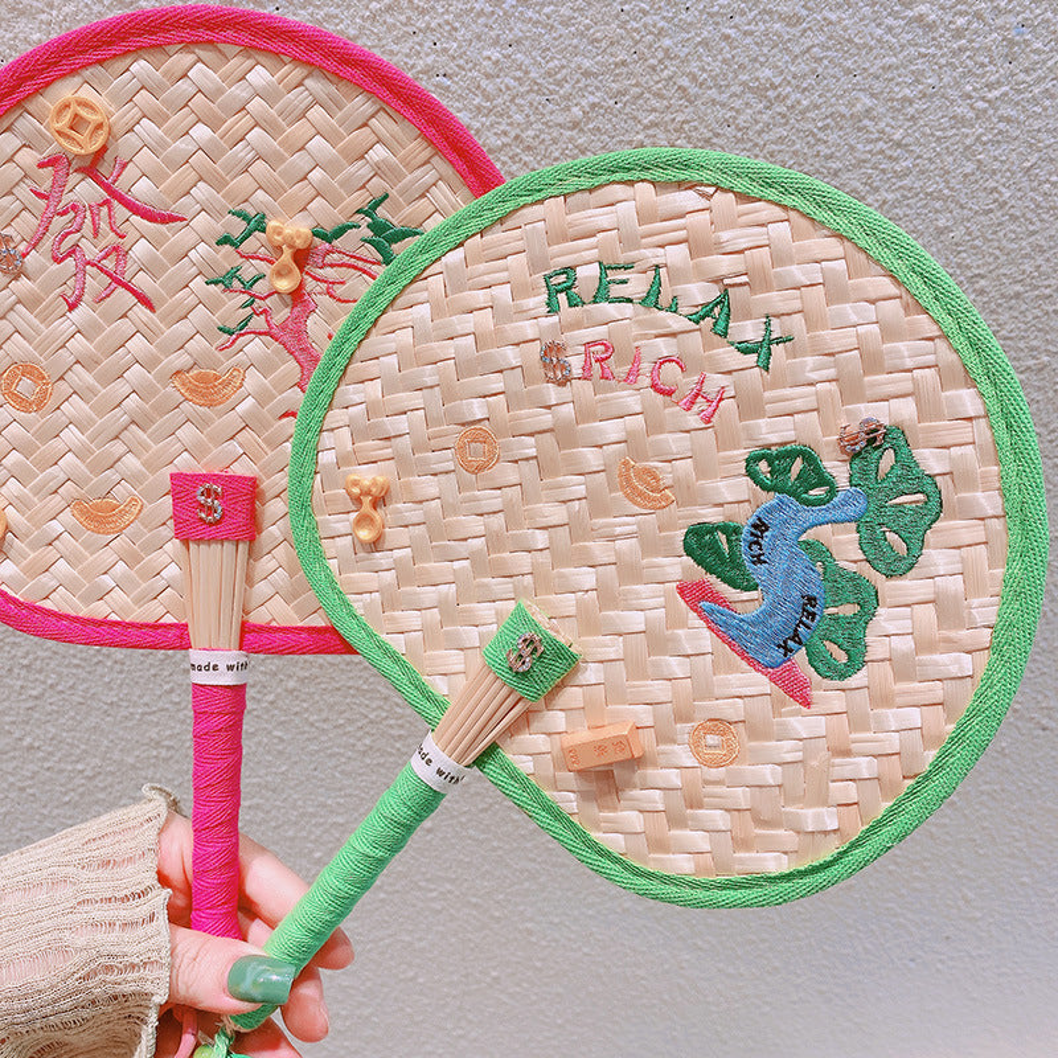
Input: In this image, is the green handwoven fan @ (687,513) narrower than 0.079 metres?
A. No B. Yes
Output: A
Input: I need the width of the pink thread wrapping @ (217,808). In m, please.
Output: 0.013 metres
Input: depth from camera for the pink thread wrapping @ (217,808)
A. 0.432 metres B. 0.229 metres
Output: A
